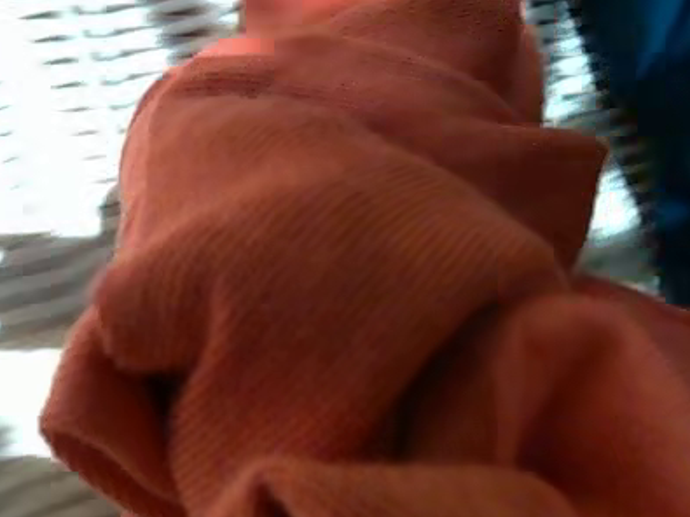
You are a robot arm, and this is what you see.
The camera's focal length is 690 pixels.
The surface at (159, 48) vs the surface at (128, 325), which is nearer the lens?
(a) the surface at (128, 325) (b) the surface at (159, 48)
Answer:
(a) the surface at (128, 325)
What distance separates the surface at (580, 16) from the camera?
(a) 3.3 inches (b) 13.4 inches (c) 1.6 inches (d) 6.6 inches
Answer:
(d) 6.6 inches
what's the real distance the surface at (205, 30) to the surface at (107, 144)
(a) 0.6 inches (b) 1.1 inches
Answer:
(b) 1.1 inches
